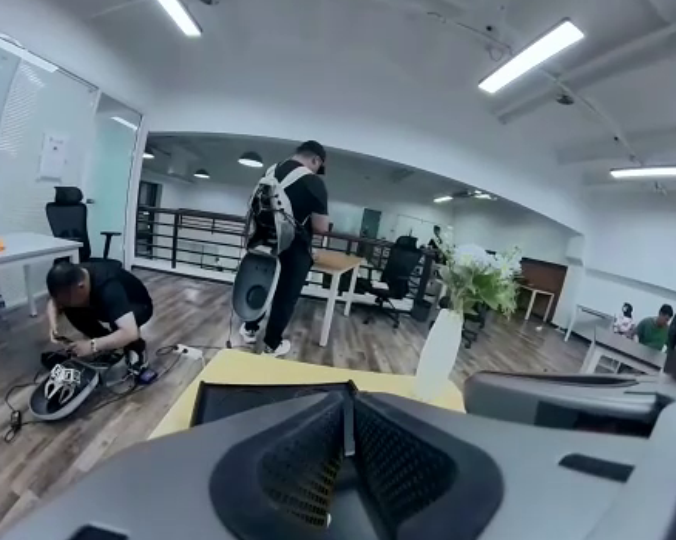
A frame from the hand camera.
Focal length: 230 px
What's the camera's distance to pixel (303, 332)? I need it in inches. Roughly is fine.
The depth is 83 inches.

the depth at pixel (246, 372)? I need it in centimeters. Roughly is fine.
That's 43 centimeters.

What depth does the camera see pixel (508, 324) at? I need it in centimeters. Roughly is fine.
It's about 340 centimeters away.

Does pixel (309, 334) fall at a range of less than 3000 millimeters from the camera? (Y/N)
Y

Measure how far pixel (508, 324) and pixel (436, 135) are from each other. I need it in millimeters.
Estimated: 3288 millimeters.

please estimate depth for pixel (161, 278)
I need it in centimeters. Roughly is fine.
The camera is 279 centimeters from pixel (161, 278).

